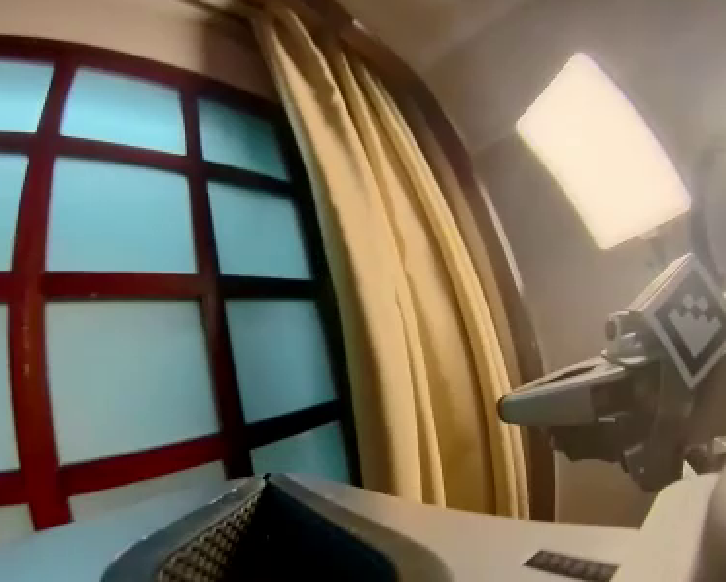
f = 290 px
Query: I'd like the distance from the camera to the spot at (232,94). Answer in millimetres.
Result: Seen from the camera, the spot at (232,94) lies at a depth of 657 mm.
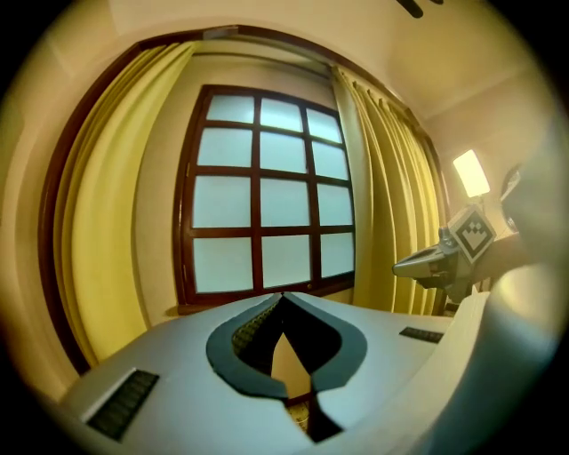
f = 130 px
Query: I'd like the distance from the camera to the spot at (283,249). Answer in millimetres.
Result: Seen from the camera, the spot at (283,249) lies at a depth of 572 mm.
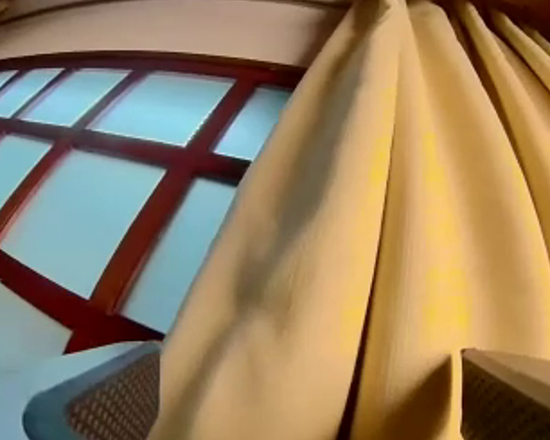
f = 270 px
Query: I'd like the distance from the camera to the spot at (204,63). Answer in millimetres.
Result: Seen from the camera, the spot at (204,63) lies at a depth of 577 mm.
